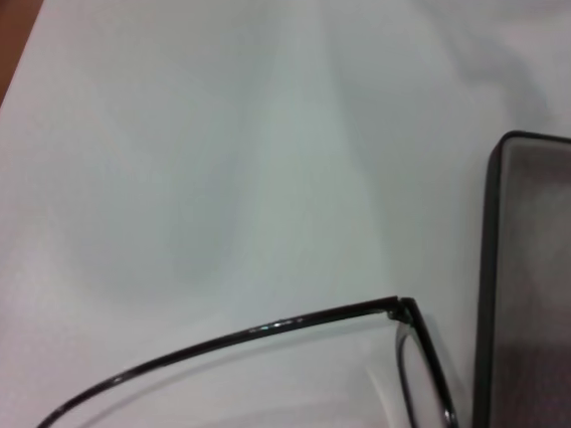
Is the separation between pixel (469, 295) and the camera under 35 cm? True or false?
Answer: true
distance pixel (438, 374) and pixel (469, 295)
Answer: 3.4 cm
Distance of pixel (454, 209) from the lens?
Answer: 24.9 cm
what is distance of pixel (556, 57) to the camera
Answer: 27.3 cm
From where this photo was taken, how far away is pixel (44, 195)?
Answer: 24.8 cm
